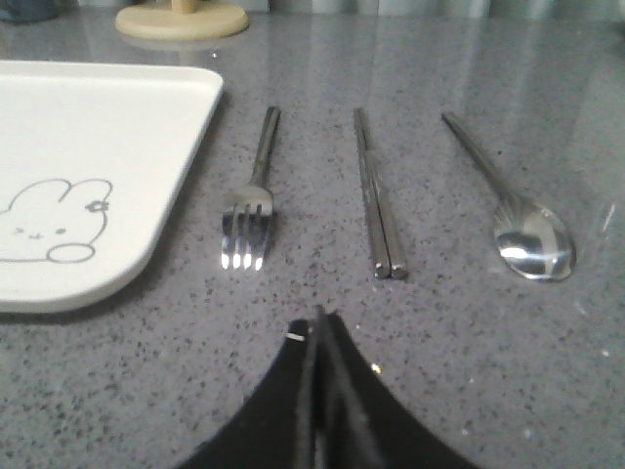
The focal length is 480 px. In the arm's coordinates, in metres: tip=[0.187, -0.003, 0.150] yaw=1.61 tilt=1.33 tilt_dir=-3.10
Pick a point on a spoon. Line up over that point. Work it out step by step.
Spoon: pixel (532, 238)
Spot straight below the gripper: (324, 464)
Offset right in the picture ≈ 0.105 m
Offset up in the picture ≈ 0.114 m
Picture right, in the arm's axes = (cos(yaw), sin(yaw)) = (cos(1.61), sin(1.61)) = (-0.039, 0.999)
Picture up, in the arm's axes = (-sin(yaw), cos(yaw)) = (-0.999, -0.039)
Move = offset right · picture right + offset up · picture up = 0.105 · (-0.039, 0.999) + 0.114 · (-0.999, -0.039) = (-0.118, 0.100) m
Goal = tip + move = (0.187, -0.003) + (-0.118, 0.100) = (0.069, 0.097) m
Distance to move = √((-0.118)² + 0.100²) = 0.155 m
Lined up to begin with (within 0.02 m)? 0.155 ≥ 0.02, so no
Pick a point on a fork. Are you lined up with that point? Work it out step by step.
Fork: pixel (248, 214)
Spot straight below the gripper: (324, 464)
Offset right in the picture ≈ -0.034 m
Offset up in the picture ≈ 0.114 m
Picture right, in the arm's axes = (cos(yaw), sin(yaw)) = (cos(1.61), sin(1.61)) = (-0.039, 0.999)
Picture up, in the arm's axes = (-sin(yaw), cos(yaw)) = (-0.999, -0.039)
Move = offset right · picture right + offset up · picture up = -0.034 · (-0.039, 0.999) + 0.114 · (-0.999, -0.039) = (-0.113, -0.038) m
Goal = tip + move = (0.187, -0.003) + (-0.113, -0.038) = (0.074, -0.041) m
Distance to move = √((-0.113)² + (-0.038)²) = 0.119 m
Lined up (within 0.02 m)? 0.119 ≥ 0.02, so no
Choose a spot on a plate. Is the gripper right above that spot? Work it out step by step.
Plate: pixel (101, 139)
Spot straight below the gripper: (324, 464)
Offset right in the picture ≈ -0.139 m
Offset up in the picture ≈ 0.211 m
Picture right, in the arm's axes = (cos(yaw), sin(yaw)) = (cos(1.61), sin(1.61)) = (-0.039, 0.999)
Picture up, in the arm's axes = (-sin(yaw), cos(yaw)) = (-0.999, -0.039)
Move = offset right · picture right + offset up · picture up = -0.139 · (-0.039, 0.999) + 0.211 · (-0.999, -0.039) = (-0.205, -0.147) m
Goal = tip + move = (0.187, -0.003) + (-0.205, -0.147) = (-0.018, -0.150) m
Distance to move = √((-0.205)² + (-0.147)²) = 0.252 m
Lined up (within 0.02 m)? 0.252 ≥ 0.02, so no
